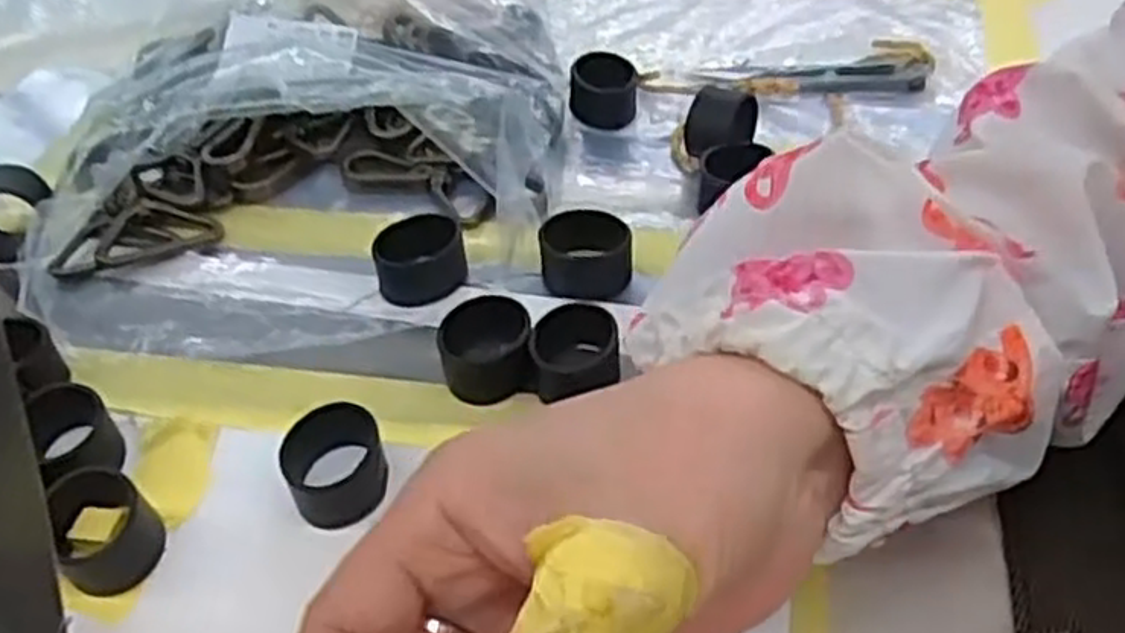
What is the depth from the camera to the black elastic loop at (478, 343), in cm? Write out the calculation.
Edges: (484, 295), (484, 406)
True span across the line of sight ≈ 3.4 cm
Apparent span = 406 − 295 = 111 px
Focal length ≈ 1020 px
Distance from the camera = focal length × true span ÷ apparent span = 1020 × 3.4 ÷ 111 = 31.2 cm
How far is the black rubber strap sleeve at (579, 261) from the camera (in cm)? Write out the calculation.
Edges: (539, 255), (632, 255)
True span across the line of sight ≈ 3.1 cm
Apparent span = 632 − 539 = 93 px
Distance from the camera = focal length × true span ÷ apparent span = 1020 × 3.1 ÷ 93 = 34.0 cm
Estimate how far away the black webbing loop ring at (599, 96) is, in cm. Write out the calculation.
Edges: (603, 52), (603, 131)
True span across the line of sight ≈ 3.2 cm
Apparent span = 131 − 52 = 79 px
Distance from the camera = focal length × true span ÷ apparent span = 1020 × 3.2 ÷ 79 = 41.3 cm
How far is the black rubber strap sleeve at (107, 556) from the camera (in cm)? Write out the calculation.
Edges: (104, 468), (104, 599)
True span across the line of sight ≈ 3.5 cm
Apparent span = 599 − 468 = 131 px
Distance from the camera = focal length × true span ÷ apparent span = 1020 × 3.5 ÷ 131 = 27.3 cm
